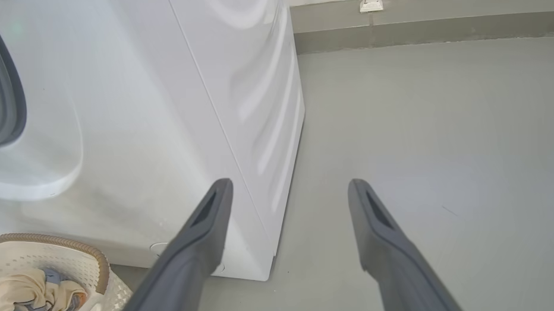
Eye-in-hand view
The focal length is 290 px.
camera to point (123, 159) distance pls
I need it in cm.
Around 26 centimeters.
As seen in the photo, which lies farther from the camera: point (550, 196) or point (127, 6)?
Point (550, 196).
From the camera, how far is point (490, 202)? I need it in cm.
Around 46 centimeters.
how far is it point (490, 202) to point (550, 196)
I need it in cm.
Around 9 centimeters.
